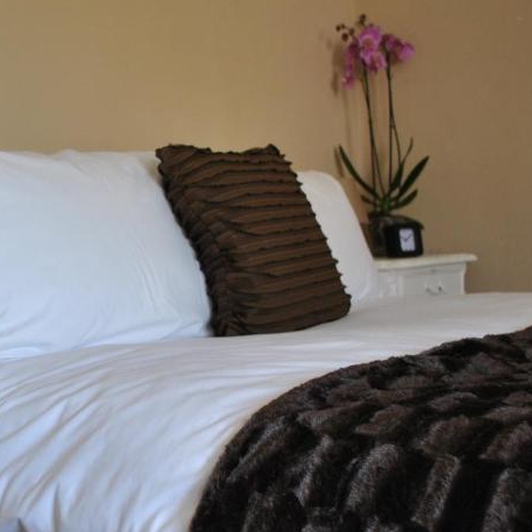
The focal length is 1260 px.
Along its longest axis, the brown ruffled pillow at (253, 239) measures 0.41 m.
The large white pillow at (38, 248) lies at roughly 2.10 m from the camera.
